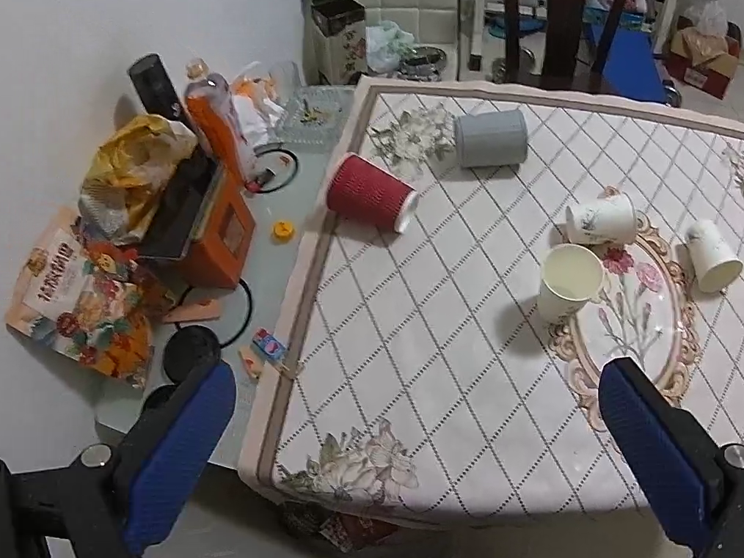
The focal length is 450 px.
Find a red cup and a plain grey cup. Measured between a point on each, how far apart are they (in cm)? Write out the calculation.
Red cup: pixel (364, 193), depth ~ 59.0 cm
Plain grey cup: pixel (486, 137), depth ~ 64.0 cm
Gap across the image ~ 19.1 cm
Depth gap = 64.0 - 59.0 = 5.0 cm
Straight-line distance = sqrt(gap across the image**2 + depth gap**2) = sqrt(19.1**2 + 5.0**2) = 19.7 cm
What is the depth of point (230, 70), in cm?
82.5
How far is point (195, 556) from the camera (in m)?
0.474
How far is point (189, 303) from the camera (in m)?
0.580
